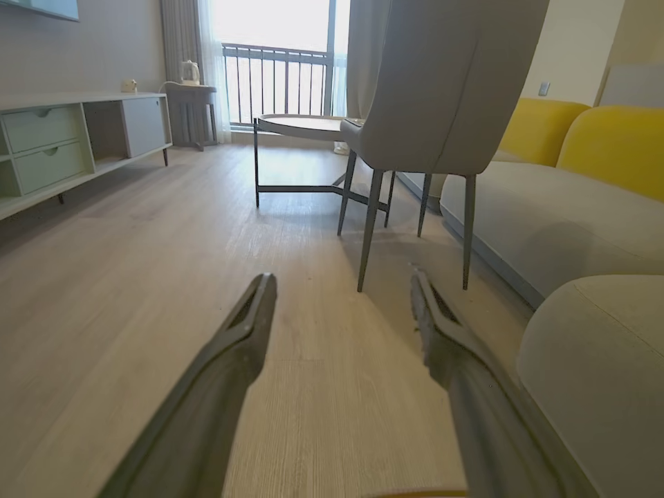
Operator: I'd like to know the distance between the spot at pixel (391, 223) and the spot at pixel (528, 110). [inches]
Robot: That's roughly 47.2 in.
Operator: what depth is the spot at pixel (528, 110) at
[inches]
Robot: Around 78.0 in.
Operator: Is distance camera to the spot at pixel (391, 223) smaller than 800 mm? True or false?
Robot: false
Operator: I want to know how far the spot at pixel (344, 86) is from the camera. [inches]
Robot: The depth is 132.7 in.
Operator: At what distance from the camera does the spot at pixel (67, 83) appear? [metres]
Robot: Estimated at 2.029 m.
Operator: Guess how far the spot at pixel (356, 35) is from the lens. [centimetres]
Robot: Looks like 291.8 cm.
